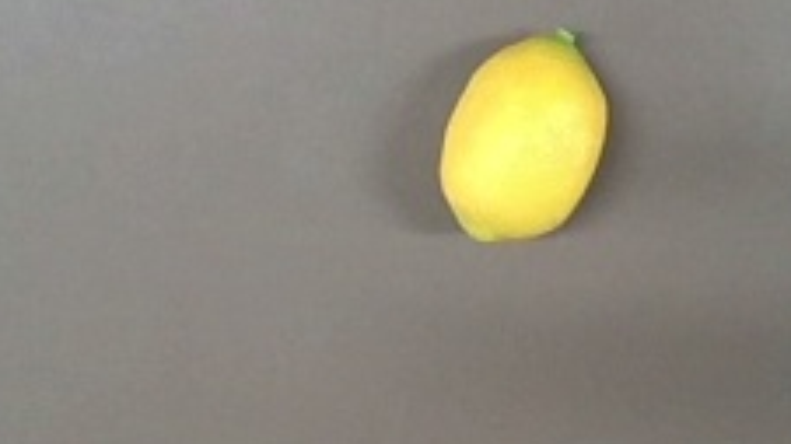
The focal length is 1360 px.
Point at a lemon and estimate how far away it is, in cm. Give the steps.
Position in the image: (523, 138)
Endpoints: (525, 40), (525, 235)
Size in the image = 235 - 40 = 195 px
True size ≈ 8.1 cm
Distance from the camera = focal length × true size / size in the image = 1360 × 8.1 / 195 = 56.5 cm
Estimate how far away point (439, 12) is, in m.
0.594
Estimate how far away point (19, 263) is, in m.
0.609
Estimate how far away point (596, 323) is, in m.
0.613
